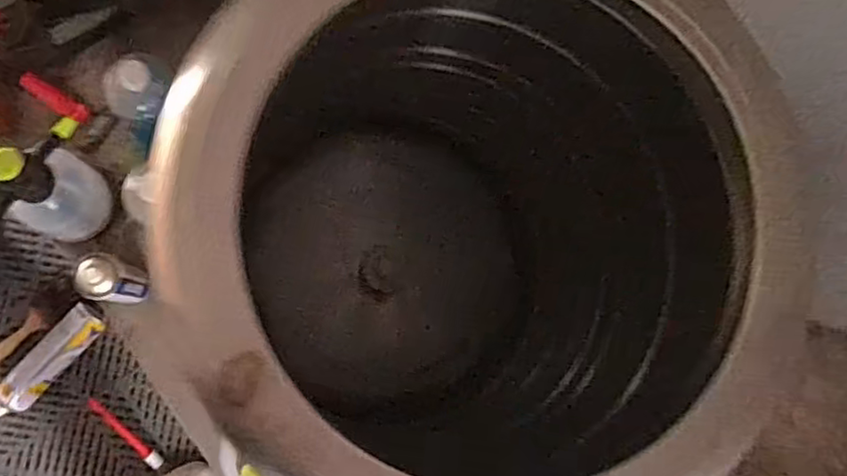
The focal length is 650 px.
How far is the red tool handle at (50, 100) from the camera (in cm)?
110.3
